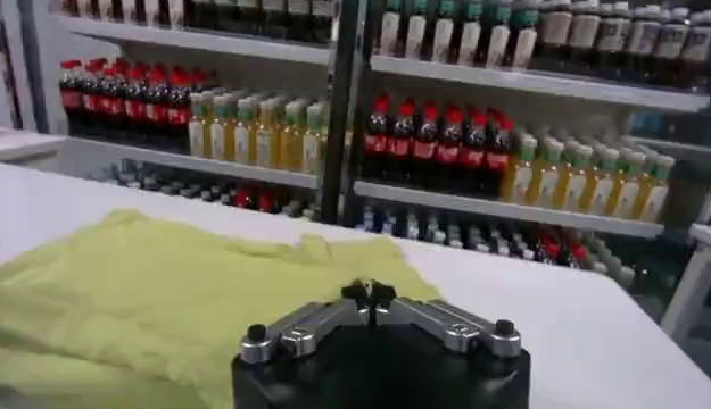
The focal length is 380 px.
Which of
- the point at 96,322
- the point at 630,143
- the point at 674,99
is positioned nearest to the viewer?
the point at 96,322

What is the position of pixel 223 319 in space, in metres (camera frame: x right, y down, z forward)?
(-0.124, 0.108, 0.351)

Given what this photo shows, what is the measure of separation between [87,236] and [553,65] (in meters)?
1.13

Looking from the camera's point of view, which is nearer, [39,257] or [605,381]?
[605,381]

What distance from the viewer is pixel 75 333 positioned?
0.31 meters

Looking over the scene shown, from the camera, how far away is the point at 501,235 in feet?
4.12

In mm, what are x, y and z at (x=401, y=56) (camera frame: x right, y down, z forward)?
(130, -422, 1082)

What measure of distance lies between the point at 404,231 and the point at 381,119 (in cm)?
36.0

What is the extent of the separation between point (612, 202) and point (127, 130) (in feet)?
4.89

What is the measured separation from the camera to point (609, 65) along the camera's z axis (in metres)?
1.01

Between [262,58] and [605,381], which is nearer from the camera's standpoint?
[605,381]

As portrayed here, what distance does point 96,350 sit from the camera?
0.29 metres

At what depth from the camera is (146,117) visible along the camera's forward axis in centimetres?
117.9

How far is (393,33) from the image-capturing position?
105.3 centimetres

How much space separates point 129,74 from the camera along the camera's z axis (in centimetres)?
119.1

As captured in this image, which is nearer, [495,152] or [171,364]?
[171,364]

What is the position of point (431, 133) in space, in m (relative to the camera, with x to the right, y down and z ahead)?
(0.221, -0.205, 1.094)

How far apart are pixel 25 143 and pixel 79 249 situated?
0.64m

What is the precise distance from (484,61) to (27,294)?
108.5cm

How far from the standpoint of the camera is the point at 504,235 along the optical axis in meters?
1.26

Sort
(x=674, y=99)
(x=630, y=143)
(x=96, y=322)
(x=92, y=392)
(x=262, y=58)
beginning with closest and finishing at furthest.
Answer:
(x=92, y=392) → (x=96, y=322) → (x=674, y=99) → (x=630, y=143) → (x=262, y=58)

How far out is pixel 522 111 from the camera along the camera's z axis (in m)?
1.31

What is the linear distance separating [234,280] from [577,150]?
1.01 meters
